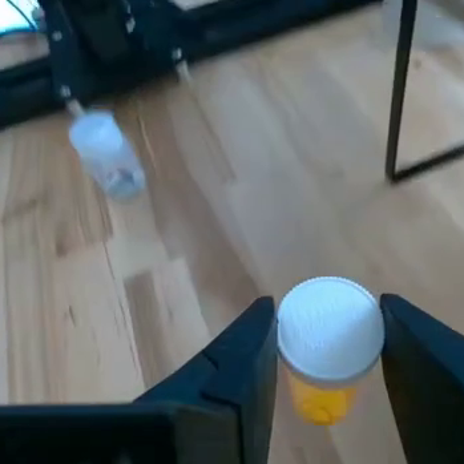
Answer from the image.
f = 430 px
Depth estimate for the white bottle seen at column 100, row 141, please. [centimetres] Digits only.
29.6

How wide do my fingers need to spread to hold the white bottle seen at column 100, row 141, in centimetres? Digits only.
3.5

Need to know how long the white bottle seen at column 100, row 141 is before moving on. [centimetres] Digits only.
6.9

Not the pixel distance, the real one: how far is the white bottle seen at column 100, row 141 from the orange-yellow bottle seen at column 330, row 318, in centimetres? Digits only.
25.8

